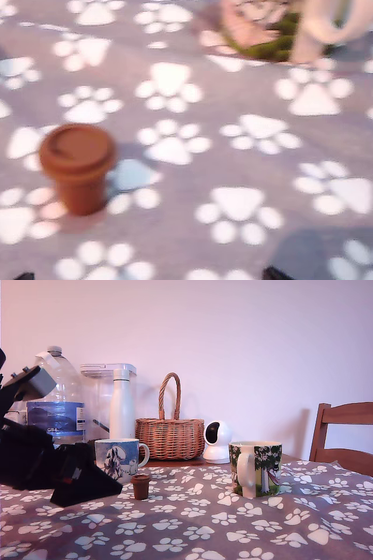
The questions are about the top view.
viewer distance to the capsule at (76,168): 172 millimetres
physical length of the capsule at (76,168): 36 millimetres
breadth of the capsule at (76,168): 25 millimetres
